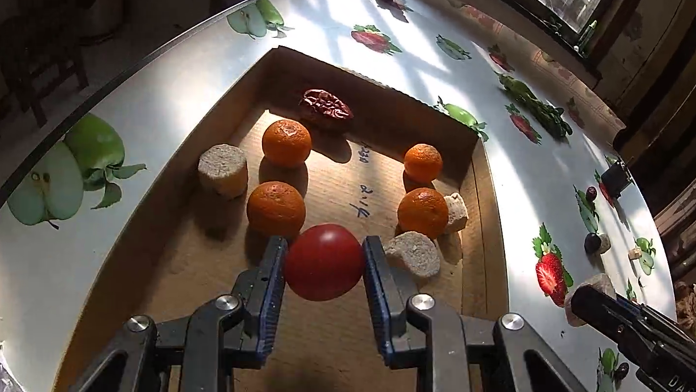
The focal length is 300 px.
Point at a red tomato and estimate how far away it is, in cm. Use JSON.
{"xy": [324, 261], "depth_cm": 10.6}
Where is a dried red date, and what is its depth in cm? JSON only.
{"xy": [326, 104], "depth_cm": 22.8}
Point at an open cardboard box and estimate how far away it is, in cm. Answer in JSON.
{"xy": [209, 140], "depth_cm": 18.2}
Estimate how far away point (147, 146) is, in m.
0.18
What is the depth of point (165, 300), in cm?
12.9
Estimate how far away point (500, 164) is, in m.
0.30
